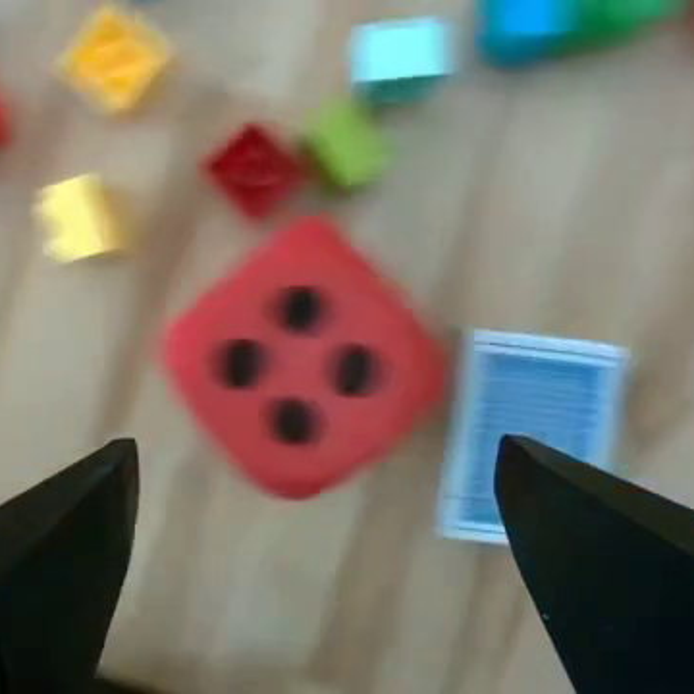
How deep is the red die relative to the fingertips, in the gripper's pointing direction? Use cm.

9.5

